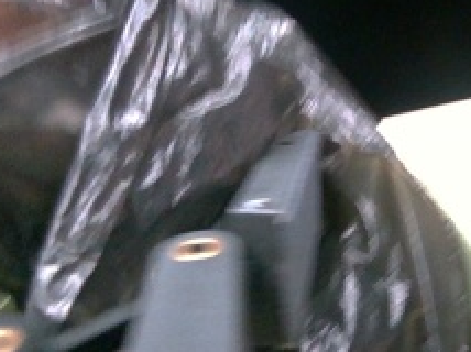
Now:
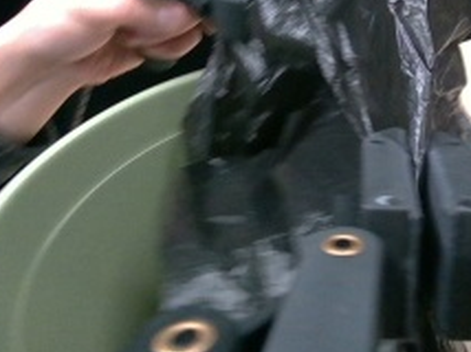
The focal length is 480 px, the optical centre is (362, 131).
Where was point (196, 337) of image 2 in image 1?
on the gripper
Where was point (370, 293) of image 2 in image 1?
on the gripper
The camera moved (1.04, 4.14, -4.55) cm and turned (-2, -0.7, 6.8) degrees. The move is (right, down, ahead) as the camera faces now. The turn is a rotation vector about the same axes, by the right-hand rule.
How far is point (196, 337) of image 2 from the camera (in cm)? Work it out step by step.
In image 1: it moves with the camera, so can't triangulate
Depth by eye ≈ 5.7 cm
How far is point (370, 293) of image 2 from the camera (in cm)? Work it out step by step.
In image 1: it moves with the camera, so can't triangulate
Depth by eye ≈ 6.1 cm
